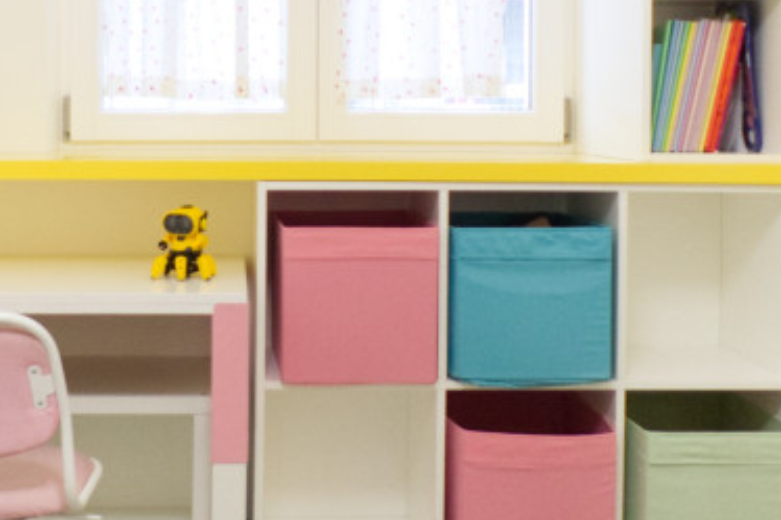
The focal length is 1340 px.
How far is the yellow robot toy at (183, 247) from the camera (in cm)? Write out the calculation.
Endpoints: (184, 205), (184, 280)
Physical size ~ 16.1 cm
Size in the image = 280 - 205 = 75 px
Distance = focal length * physical size / size in the image = 1340 * 16.1 / 75 = 287.7 cm
